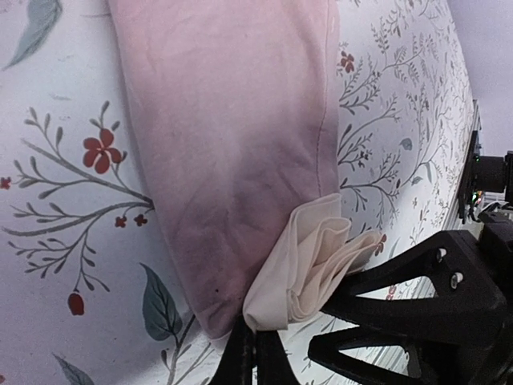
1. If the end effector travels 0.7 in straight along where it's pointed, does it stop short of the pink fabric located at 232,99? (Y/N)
Y
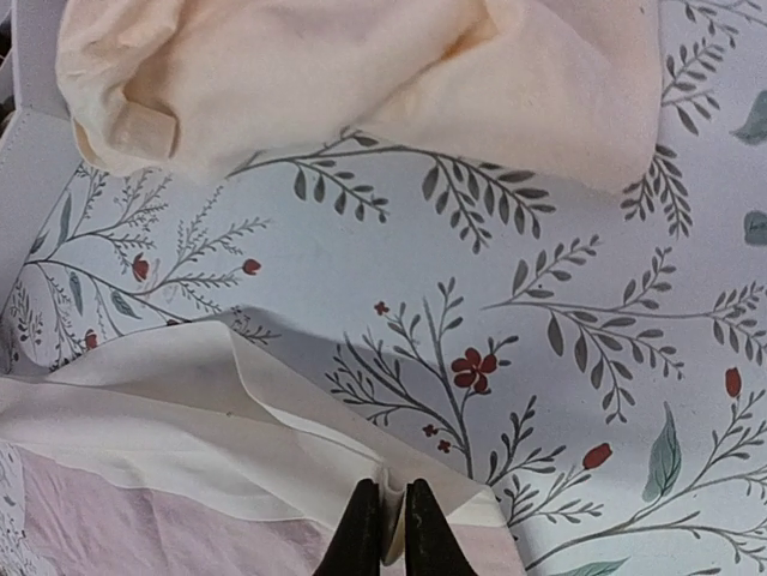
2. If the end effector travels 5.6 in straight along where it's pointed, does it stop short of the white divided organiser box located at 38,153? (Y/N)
N
